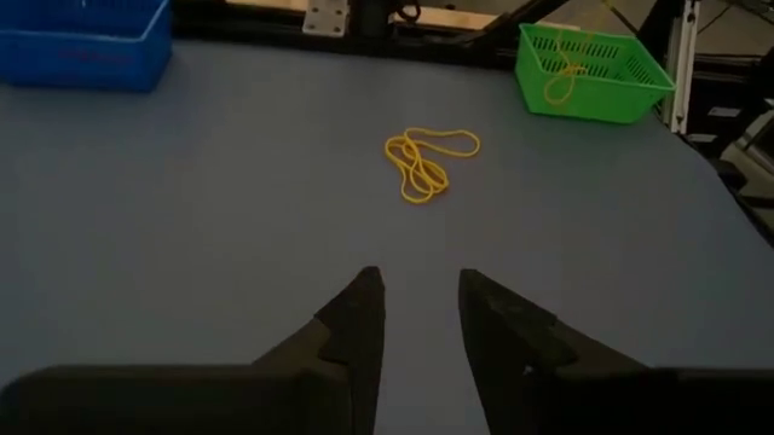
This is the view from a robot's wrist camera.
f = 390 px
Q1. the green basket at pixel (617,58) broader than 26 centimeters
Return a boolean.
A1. False

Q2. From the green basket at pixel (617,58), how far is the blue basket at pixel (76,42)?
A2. 58.5 centimeters.

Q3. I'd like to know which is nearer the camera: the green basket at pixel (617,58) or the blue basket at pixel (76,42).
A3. The blue basket.

